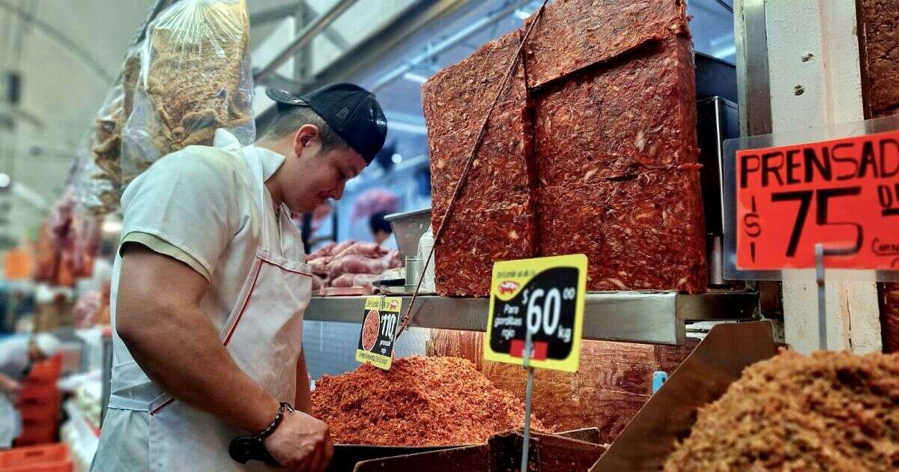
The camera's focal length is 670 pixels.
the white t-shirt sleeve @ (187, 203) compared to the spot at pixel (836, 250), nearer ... The spot at pixel (836, 250).
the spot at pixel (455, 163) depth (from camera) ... 1.64 m.
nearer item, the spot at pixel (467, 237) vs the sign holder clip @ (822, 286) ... The sign holder clip @ (822, 286).
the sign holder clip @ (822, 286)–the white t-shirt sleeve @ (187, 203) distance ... 1.11 m.
